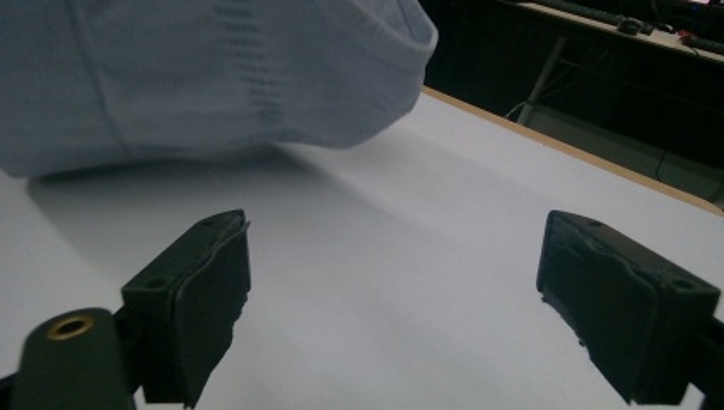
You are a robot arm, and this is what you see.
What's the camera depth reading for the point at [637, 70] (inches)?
55.5 inches
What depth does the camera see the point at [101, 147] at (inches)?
8.2 inches
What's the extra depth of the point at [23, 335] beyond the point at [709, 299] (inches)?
3.1 inches
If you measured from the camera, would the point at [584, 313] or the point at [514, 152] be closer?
the point at [584, 313]
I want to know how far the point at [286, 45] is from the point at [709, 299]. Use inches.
7.9 inches
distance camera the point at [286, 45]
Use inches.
8.0 inches
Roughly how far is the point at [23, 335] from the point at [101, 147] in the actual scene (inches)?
4.3 inches
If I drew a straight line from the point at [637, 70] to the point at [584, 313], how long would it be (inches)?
69.0 inches
